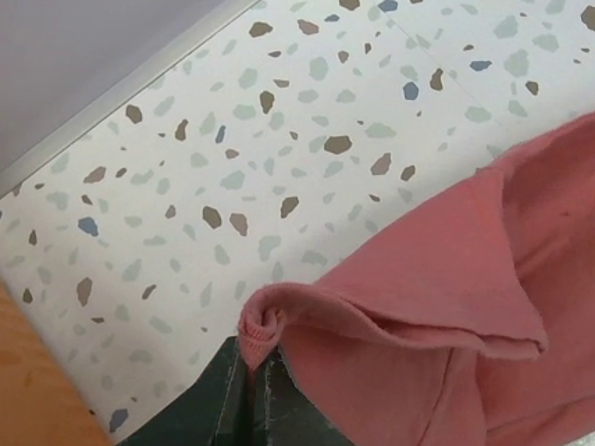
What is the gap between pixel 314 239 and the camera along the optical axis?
406 millimetres

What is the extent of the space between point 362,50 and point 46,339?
340 millimetres

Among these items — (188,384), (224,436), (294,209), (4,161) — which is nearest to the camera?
(224,436)

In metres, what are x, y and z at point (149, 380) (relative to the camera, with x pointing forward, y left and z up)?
(0.390, 0.109, -0.116)

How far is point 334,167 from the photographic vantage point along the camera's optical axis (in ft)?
1.38

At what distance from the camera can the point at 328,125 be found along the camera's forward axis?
433 millimetres

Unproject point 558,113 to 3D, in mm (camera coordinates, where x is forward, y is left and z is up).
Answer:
(411, -193, 81)

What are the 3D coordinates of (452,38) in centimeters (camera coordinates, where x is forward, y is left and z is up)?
(44.2, -12.3, 14.6)

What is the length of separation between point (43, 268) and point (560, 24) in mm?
451

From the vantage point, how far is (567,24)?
432mm

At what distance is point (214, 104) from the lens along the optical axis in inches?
17.83

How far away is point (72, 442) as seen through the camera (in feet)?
1.01

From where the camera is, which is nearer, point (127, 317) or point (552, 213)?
point (552, 213)

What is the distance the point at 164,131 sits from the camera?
17.80 inches

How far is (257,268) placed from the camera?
0.41 metres

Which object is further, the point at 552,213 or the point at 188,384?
the point at 188,384

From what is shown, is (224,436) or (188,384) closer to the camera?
(224,436)

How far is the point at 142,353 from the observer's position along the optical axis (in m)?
0.40

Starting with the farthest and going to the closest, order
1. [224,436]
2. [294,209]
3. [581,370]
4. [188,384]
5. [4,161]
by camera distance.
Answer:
[4,161]
[294,209]
[188,384]
[581,370]
[224,436]

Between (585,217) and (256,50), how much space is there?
0.932ft

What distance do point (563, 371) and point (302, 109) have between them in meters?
0.27

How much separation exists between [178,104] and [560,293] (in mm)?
323

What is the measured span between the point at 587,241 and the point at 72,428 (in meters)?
0.34
